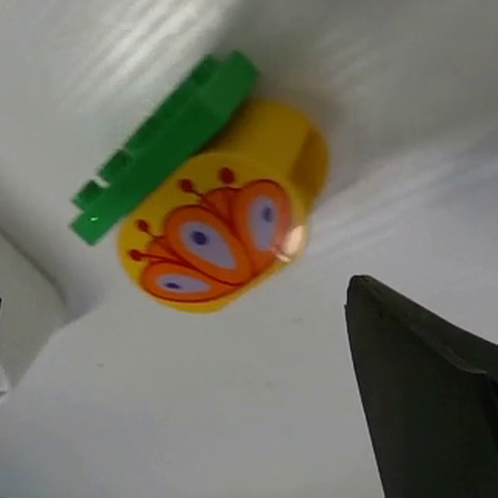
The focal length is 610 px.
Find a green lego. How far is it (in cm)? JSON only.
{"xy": [195, 112], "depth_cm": 14.4}
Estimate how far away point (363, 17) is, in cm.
14.7
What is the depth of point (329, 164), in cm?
17.2
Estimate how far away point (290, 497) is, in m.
0.275
